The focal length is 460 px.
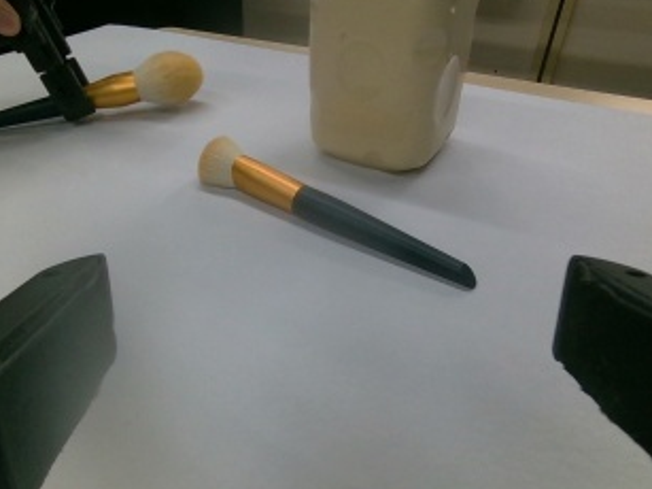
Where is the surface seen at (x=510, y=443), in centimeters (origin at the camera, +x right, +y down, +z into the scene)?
(5.9, 6.4, 15.4)

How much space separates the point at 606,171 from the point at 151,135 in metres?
0.307

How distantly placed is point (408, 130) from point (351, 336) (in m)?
0.135

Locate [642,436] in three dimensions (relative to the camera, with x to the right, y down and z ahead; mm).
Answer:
(50, 31, 77)

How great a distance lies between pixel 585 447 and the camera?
15.4 cm

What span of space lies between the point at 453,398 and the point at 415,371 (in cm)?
1.6

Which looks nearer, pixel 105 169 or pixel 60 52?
pixel 105 169

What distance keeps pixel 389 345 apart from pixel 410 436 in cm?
3.8

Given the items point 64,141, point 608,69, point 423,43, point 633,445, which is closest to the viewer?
point 633,445

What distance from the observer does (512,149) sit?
31.8 cm

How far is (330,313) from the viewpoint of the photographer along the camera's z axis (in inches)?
7.78

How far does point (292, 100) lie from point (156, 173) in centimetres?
14.8

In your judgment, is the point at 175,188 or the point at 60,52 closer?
the point at 175,188

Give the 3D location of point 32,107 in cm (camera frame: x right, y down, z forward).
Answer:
(-22.5, -10.5, 33.5)

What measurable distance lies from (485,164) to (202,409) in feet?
0.755

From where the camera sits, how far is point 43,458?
64 millimetres

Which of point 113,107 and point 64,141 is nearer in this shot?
point 64,141

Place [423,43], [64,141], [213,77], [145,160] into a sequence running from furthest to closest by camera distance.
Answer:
[213,77], [64,141], [145,160], [423,43]

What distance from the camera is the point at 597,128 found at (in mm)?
348

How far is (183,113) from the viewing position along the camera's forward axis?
36.7 centimetres

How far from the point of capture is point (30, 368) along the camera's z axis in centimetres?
6.1

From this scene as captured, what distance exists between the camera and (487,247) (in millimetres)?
234

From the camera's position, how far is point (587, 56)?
1.324 meters
